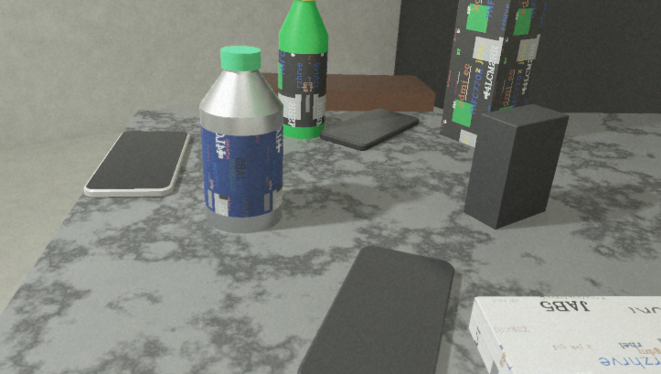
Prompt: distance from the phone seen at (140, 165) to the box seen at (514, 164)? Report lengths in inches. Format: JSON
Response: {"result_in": 13.9}

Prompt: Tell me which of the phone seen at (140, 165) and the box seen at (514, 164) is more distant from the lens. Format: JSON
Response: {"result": "phone"}

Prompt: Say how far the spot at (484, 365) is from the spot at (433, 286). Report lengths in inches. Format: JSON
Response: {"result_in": 2.6}

